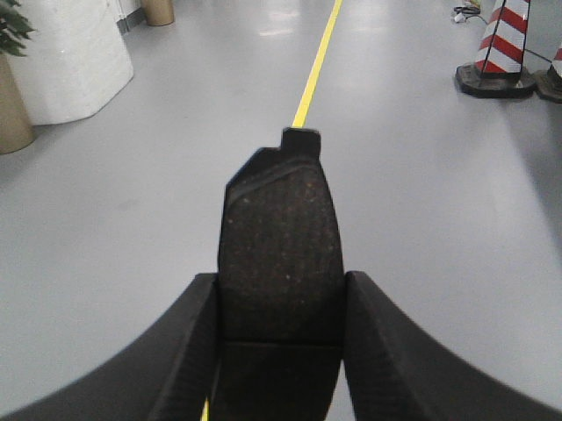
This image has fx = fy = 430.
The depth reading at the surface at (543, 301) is 132cm.
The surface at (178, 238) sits 163cm from the camera.
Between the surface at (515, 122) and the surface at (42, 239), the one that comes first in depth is the surface at (42, 239).
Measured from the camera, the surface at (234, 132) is 224cm away.
